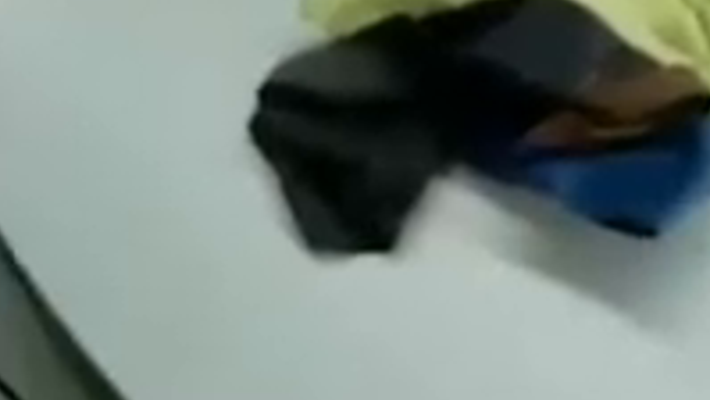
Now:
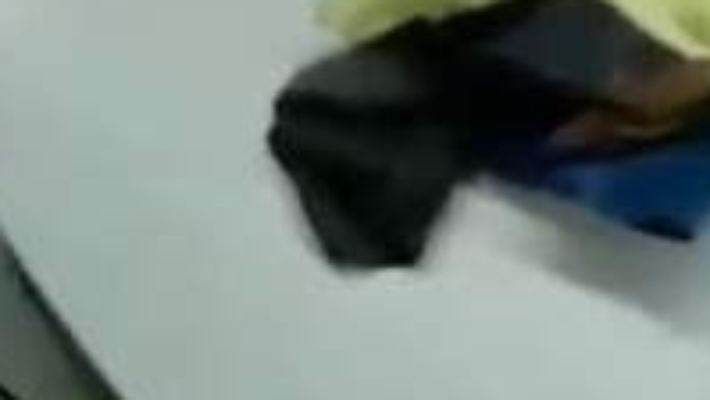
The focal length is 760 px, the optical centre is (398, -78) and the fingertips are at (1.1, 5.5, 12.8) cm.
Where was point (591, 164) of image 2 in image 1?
[564, 163]
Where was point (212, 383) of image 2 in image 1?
[196, 367]
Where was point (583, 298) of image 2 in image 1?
[554, 291]
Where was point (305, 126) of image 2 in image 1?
[286, 117]
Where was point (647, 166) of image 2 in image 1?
[618, 165]
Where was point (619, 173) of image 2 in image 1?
[591, 171]
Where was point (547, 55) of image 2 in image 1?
[524, 56]
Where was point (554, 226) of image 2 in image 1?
[527, 222]
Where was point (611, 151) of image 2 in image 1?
[584, 151]
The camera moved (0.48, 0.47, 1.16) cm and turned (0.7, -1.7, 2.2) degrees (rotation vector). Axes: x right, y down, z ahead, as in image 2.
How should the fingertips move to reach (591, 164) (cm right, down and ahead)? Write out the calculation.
Same point in image 1: (564, 163)
Lens distortion: too large to triangulate
Depth by eye: about 28.3 cm
Right of the camera: about 7.6 cm
Down from the camera: about 9.6 cm
From the fingertips = (right, down, depth) - fingertips = (7.6, 9.6, 28.3) - (1.1, 5.5, 12.8) = (6.5, 4.1, 15.5) cm
Would closing now pinch that exact spot? no
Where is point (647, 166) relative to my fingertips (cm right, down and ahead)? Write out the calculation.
Same point in image 1: (618, 165)
Lens distortion: too large to triangulate
Depth by eye: about 27.6 cm
Right of the camera: about 9.8 cm
Down from the camera: about 9.6 cm
From the fingertips = (right, down, depth) - fingertips = (9.8, 9.6, 27.6) - (1.1, 5.5, 12.8) = (8.7, 4.1, 14.8) cm
Would closing now pinch that exact spot? no
